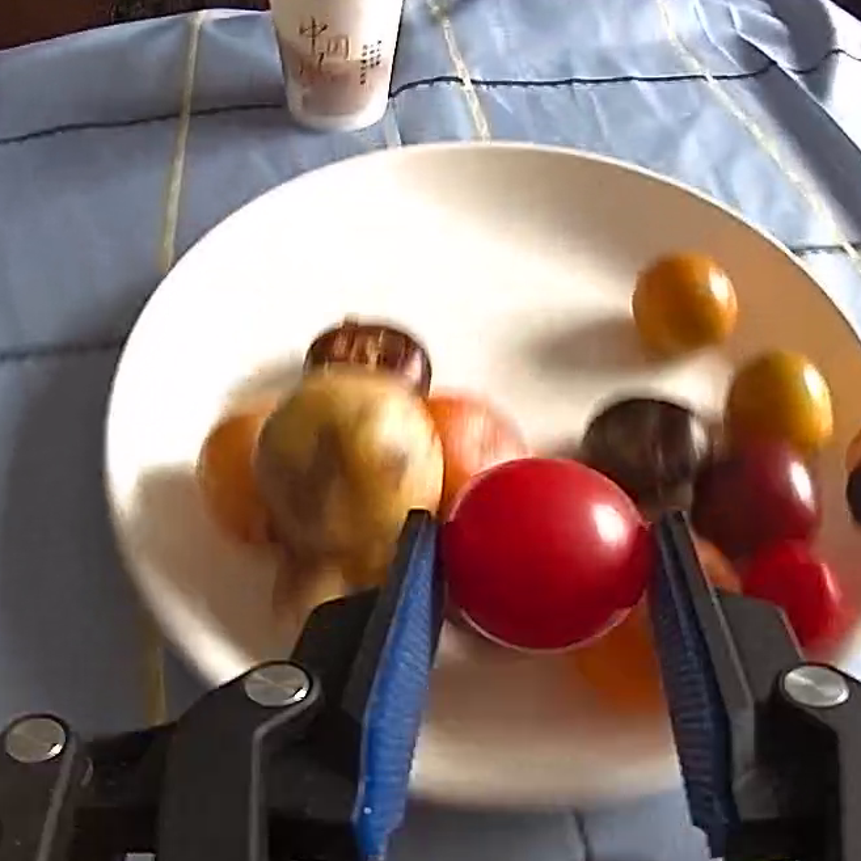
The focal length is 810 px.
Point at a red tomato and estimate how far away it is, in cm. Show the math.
Location: (543, 547)
Edge pixels: (528, 457), (562, 648)
Apparent size = √((562 − 528)² + (648 − 457)²) = 194 px
Actual size ≈ 2.9 cm
Depth = focal length × actual size ÷ apparent size = 810 × 2.9 ÷ 194 = 12.1 cm
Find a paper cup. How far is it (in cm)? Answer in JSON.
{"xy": [340, 26], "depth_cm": 34.7}
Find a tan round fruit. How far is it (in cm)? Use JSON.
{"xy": [346, 458], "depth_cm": 17.3}
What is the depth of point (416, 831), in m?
0.182
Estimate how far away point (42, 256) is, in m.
0.305
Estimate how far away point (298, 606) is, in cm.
18.6
